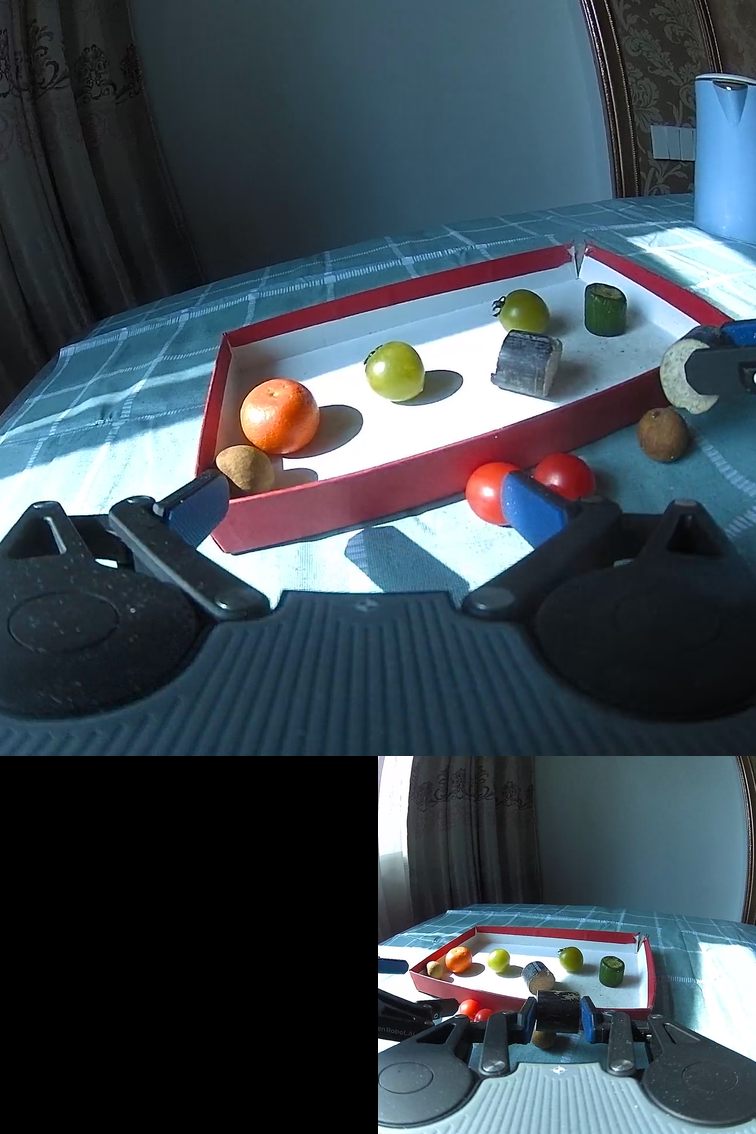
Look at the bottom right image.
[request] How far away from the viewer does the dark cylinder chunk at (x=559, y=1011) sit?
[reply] ~12.9cm
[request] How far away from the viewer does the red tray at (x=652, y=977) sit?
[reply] ~23.6cm
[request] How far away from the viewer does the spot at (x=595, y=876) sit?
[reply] ~120.3cm
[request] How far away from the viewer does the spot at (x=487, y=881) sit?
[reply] ~106.3cm
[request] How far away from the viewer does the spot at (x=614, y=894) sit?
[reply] ~118.1cm
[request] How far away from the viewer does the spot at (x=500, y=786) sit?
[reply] ~100.8cm
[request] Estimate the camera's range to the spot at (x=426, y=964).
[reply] ~28.7cm
